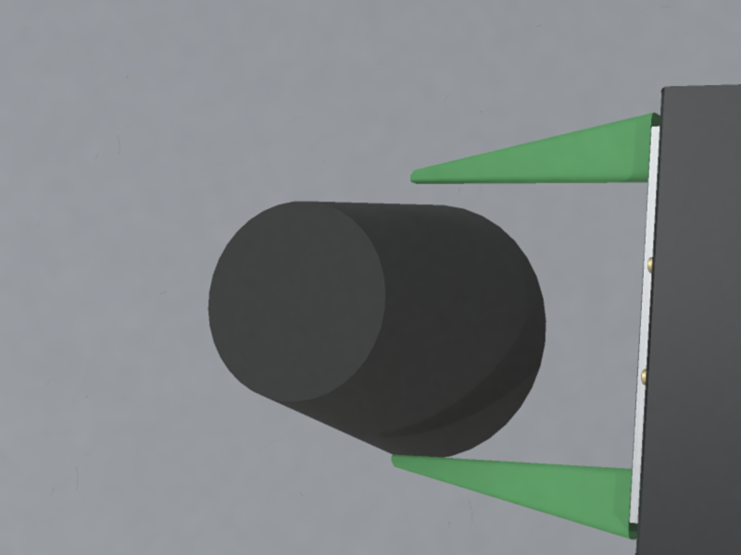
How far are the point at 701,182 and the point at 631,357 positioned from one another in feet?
4.459

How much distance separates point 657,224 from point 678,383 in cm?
4.9

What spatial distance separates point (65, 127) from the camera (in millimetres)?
2044

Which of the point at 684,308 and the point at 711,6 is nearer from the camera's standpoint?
the point at 684,308

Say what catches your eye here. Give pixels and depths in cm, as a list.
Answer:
- cup (382, 320): 64.4 cm

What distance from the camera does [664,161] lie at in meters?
0.644

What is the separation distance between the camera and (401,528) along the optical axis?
187.7 cm

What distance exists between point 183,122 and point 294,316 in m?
1.421

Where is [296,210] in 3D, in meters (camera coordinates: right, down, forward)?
(-0.023, -0.021, 0.662)

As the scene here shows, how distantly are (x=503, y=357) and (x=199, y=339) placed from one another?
1261 millimetres

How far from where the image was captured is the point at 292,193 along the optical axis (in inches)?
80.09

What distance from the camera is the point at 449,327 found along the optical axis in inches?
26.53

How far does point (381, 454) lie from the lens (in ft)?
6.265

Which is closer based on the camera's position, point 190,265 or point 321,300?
point 321,300

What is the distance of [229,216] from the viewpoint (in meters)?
2.014

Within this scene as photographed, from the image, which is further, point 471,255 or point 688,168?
point 471,255

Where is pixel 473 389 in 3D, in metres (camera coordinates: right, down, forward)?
(0.034, 0.037, 0.697)

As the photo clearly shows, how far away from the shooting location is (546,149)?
0.674 m
